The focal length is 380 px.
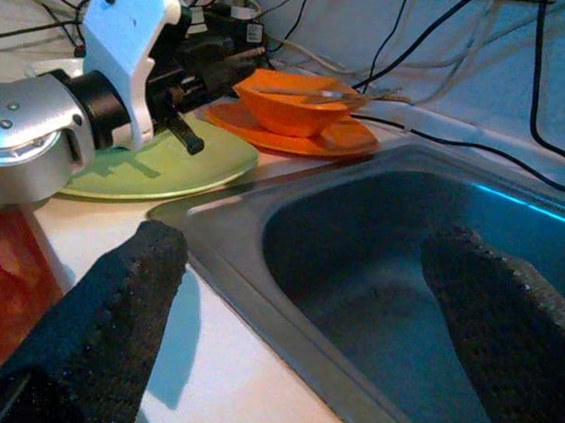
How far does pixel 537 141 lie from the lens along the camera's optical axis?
0.41 metres

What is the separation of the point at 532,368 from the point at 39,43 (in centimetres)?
86.5

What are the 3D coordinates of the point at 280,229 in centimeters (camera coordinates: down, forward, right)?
(1.6, 33.1, -0.2)

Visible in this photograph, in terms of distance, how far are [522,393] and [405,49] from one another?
0.57 m

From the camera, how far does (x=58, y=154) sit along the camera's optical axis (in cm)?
20.3

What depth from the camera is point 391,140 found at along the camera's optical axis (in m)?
0.53

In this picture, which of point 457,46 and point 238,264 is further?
point 457,46

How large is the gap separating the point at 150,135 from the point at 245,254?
101mm

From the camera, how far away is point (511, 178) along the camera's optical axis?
462 millimetres

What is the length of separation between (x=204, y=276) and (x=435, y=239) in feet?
0.54

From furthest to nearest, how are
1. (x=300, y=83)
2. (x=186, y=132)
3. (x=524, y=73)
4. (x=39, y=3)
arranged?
(x=39, y=3) > (x=300, y=83) > (x=524, y=73) > (x=186, y=132)

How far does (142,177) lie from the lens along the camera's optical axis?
31.2cm

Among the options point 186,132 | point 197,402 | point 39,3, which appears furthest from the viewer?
point 39,3

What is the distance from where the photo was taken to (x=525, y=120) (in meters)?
0.47

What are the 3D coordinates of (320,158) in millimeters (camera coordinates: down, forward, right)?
(-61, 425, 44)

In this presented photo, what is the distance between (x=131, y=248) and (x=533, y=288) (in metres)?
0.08

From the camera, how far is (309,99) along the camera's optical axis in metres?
0.47

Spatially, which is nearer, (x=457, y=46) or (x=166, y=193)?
(x=166, y=193)

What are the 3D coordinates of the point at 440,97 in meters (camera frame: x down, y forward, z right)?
(-0.168, 0.539, 0.232)

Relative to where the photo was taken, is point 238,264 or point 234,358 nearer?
point 234,358

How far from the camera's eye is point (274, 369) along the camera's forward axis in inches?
7.07

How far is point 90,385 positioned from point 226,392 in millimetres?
120

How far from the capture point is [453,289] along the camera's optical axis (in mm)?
87
